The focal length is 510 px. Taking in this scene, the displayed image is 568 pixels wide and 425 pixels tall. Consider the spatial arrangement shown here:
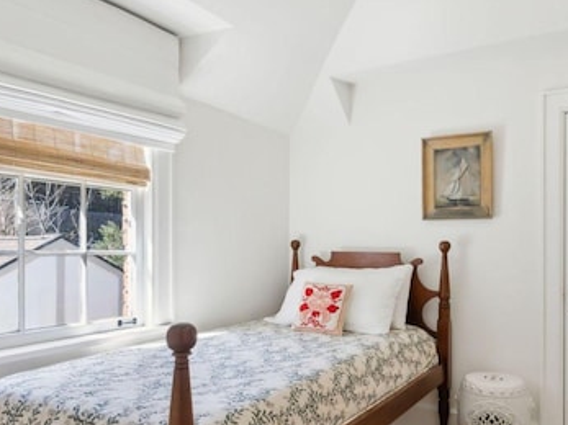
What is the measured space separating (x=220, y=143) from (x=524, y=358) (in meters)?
2.16

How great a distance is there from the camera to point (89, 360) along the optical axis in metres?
2.13

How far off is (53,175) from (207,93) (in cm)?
98

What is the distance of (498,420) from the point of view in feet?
7.84

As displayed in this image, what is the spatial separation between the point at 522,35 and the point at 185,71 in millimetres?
1747

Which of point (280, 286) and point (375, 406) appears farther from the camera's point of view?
point (280, 286)

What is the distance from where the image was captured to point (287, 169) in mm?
3736

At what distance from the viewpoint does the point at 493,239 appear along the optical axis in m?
2.84

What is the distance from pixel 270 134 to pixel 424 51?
1191 millimetres

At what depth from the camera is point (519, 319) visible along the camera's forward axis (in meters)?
2.71

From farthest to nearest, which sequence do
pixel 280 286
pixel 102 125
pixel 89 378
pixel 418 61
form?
pixel 280 286, pixel 418 61, pixel 102 125, pixel 89 378

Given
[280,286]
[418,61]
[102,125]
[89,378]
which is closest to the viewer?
[89,378]

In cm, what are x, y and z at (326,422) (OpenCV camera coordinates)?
(16, 77, 179)

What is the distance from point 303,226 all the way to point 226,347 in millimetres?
1425

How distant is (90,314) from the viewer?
2.55m

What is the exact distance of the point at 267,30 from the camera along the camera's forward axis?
2.82 m

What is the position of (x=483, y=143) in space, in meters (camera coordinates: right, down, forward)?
(1.16, -0.40, 2.88)

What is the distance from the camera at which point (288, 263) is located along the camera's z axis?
12.0ft

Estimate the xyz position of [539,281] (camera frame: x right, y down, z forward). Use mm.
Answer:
(1401, 381, 2639)

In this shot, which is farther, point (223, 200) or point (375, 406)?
point (223, 200)

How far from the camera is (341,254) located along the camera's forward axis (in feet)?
10.9

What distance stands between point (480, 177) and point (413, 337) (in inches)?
39.7
